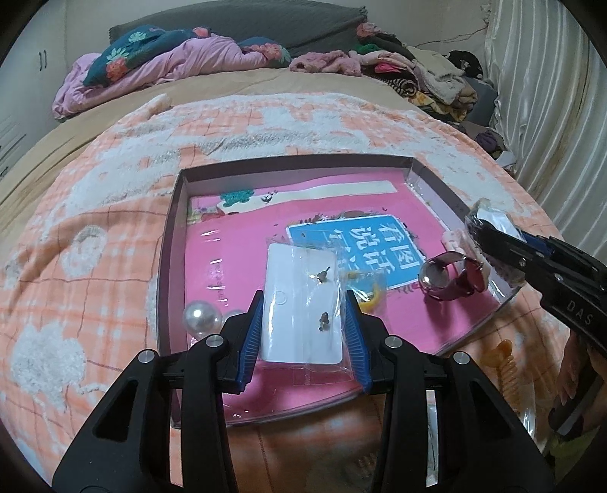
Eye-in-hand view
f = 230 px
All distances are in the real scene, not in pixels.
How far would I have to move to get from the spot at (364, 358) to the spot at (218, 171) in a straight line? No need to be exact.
The distance is about 22 centimetres.
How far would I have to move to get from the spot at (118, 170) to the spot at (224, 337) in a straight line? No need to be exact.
The distance is about 36 centimetres.
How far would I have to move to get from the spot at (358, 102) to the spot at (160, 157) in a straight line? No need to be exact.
The distance is about 53 centimetres.
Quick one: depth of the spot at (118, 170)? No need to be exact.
Roughly 27 centimetres.
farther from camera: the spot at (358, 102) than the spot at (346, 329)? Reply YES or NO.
YES
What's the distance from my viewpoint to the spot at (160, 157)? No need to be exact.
I'd say 29 centimetres.
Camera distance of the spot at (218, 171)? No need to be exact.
Around 23 centimetres.
